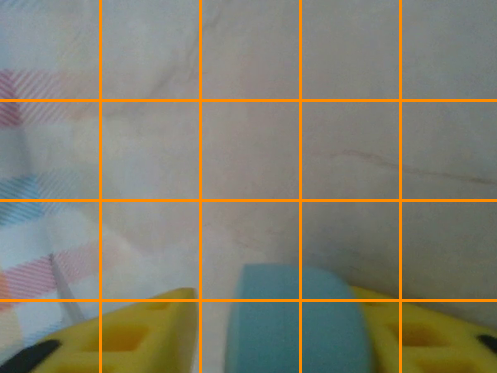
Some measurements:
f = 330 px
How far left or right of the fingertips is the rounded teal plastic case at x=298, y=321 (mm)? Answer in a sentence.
I'd say 6 mm right.

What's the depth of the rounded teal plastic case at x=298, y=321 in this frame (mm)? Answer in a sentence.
It's 67 mm away.

